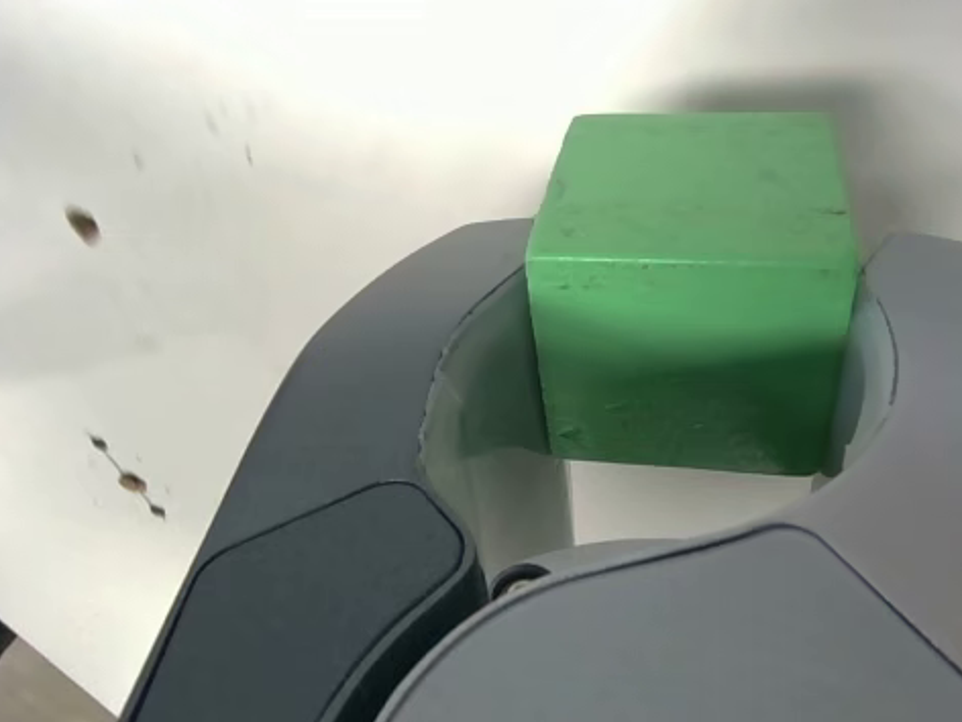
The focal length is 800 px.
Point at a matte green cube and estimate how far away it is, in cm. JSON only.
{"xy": [698, 290], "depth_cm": 9.5}
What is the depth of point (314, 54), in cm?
18.6
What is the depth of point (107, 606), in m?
0.36
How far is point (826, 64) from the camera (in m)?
0.17
